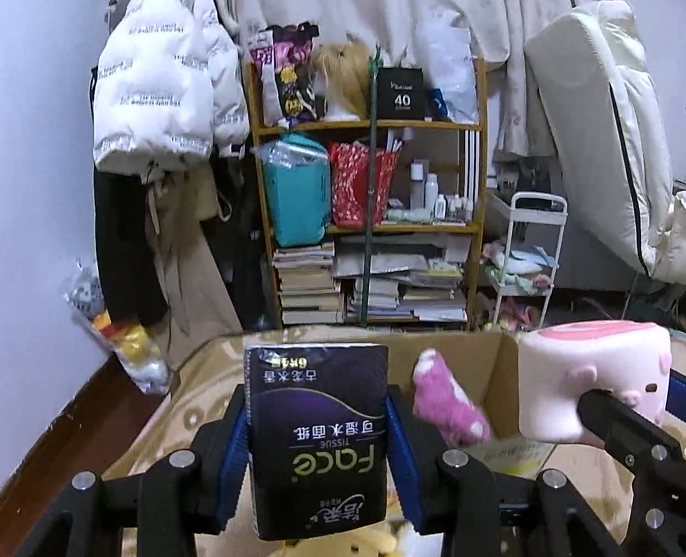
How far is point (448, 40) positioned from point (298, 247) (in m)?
0.83

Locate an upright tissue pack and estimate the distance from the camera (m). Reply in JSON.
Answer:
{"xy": [318, 438], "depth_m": 0.092}

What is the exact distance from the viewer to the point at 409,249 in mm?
1150

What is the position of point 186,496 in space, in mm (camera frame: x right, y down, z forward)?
(-35, 50, 61)

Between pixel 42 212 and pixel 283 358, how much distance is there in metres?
1.09

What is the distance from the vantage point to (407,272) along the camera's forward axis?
1.13 m

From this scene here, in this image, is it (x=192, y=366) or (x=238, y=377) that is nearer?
(x=238, y=377)

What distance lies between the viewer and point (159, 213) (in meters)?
0.85

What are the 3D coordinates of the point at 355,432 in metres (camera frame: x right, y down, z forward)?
(0.004, 0.046, 0.096)

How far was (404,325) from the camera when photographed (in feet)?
3.96

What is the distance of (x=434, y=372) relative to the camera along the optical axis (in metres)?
0.29

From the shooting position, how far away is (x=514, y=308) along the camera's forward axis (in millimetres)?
1245

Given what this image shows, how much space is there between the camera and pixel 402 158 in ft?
3.95

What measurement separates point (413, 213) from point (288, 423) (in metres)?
1.04

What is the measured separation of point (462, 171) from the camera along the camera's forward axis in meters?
1.17

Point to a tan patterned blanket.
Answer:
(190, 422)

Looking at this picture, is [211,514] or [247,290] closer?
[211,514]

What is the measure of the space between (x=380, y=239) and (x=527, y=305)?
0.72 m

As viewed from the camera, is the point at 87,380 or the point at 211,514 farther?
the point at 87,380
